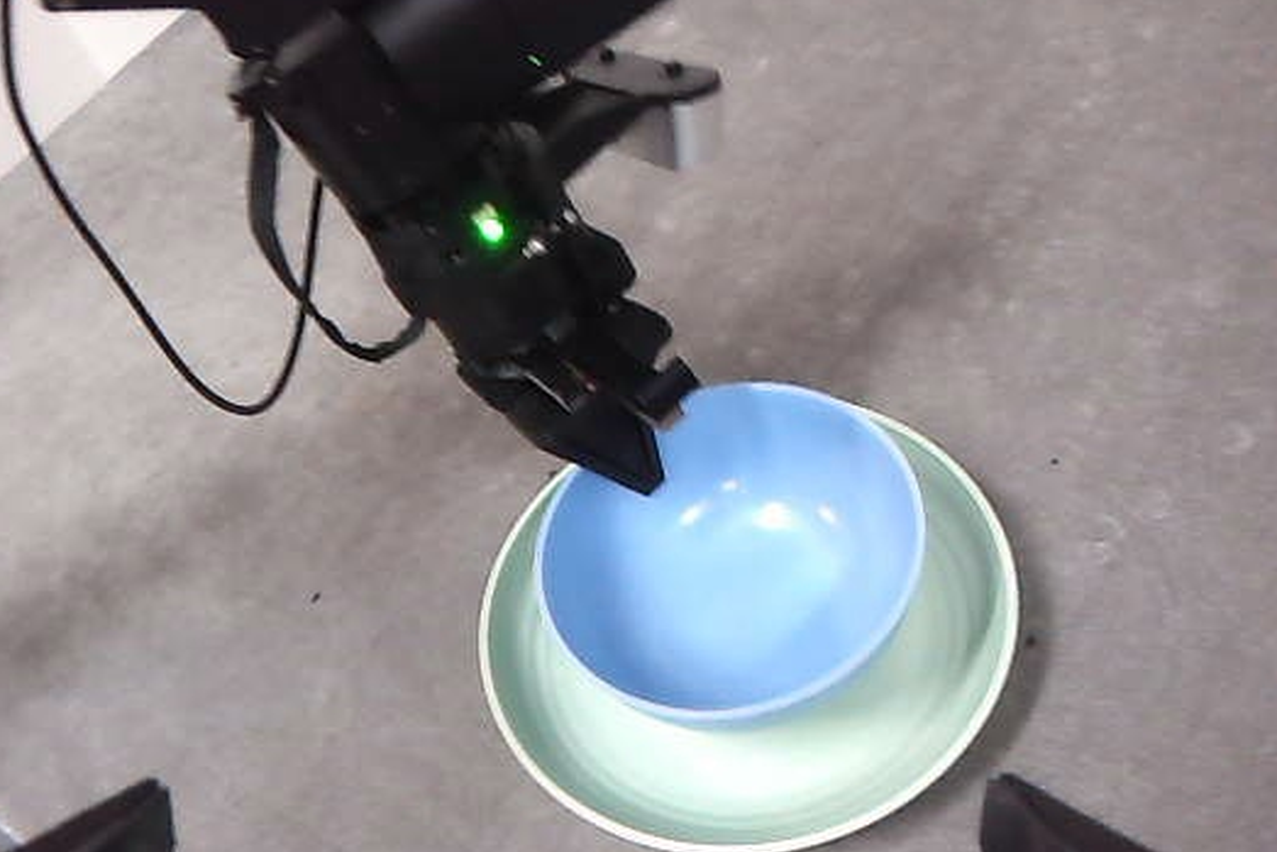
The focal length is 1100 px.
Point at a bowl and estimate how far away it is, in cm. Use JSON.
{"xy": [731, 552], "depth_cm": 44.1}
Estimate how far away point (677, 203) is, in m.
0.583
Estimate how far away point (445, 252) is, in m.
0.333
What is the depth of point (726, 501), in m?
0.443
